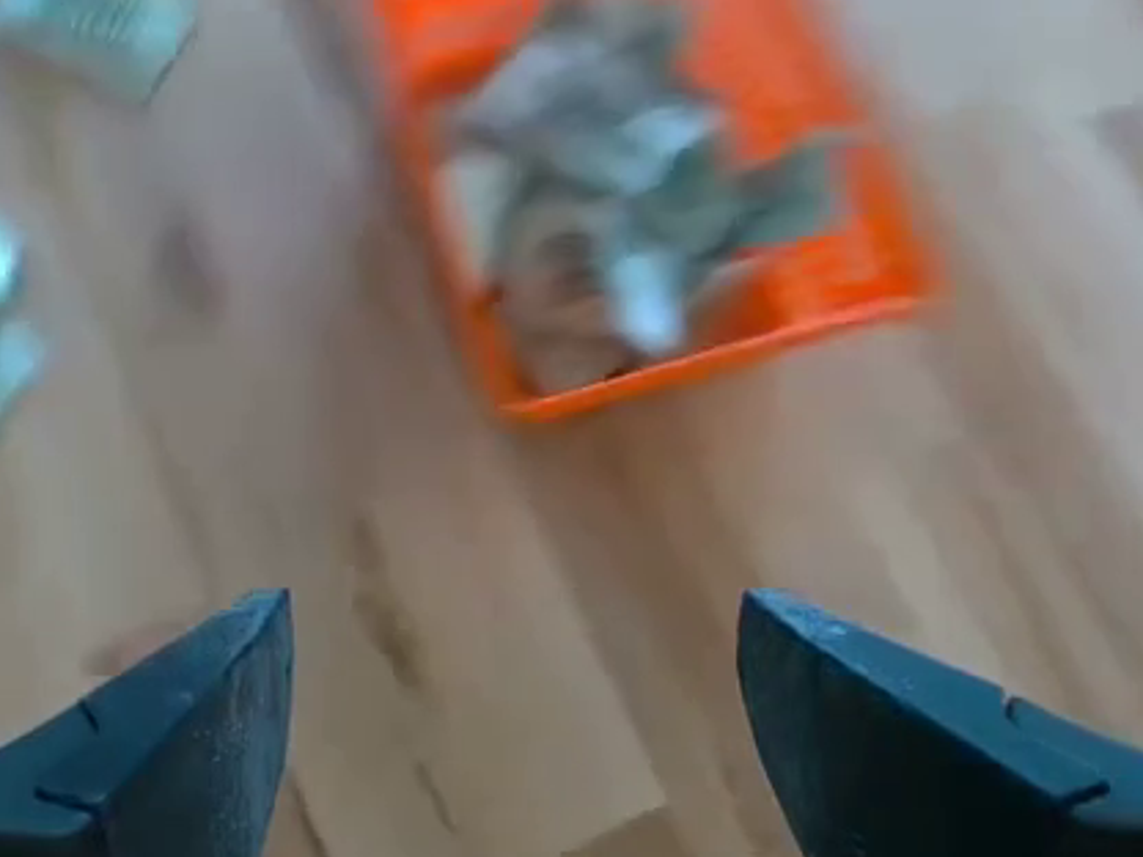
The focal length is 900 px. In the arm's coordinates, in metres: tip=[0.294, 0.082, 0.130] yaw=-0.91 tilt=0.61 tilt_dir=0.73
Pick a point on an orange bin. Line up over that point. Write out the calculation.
Orange bin: pixel (847, 278)
Where the gripper would land: (505, 663)
Gap right in the image ≈ 0.095 m
Gap up in the image ≈ 0.102 m
Image right, in the arm's axes = (cos(yaw), sin(yaw)) = (cos(-0.91), sin(-0.91)) = (0.614, -0.790)
Image up, in the arm's axes = (-sin(yaw), cos(yaw)) = (0.790, 0.614)
Move = gap right * image right + gap up * image up = 0.095 * (0.614, -0.790) + 0.102 * (0.790, 0.614) = (0.139, -0.012) m
Goal = tip + move = (0.294, 0.082) + (0.139, -0.012) = (0.433, 0.070) m
Length of the move = sqrt(0.139^2 + (-0.012)^2) = 0.140 m
Lined up to begin with (within 0.02 m)? 0.140 >= 0.02, so no
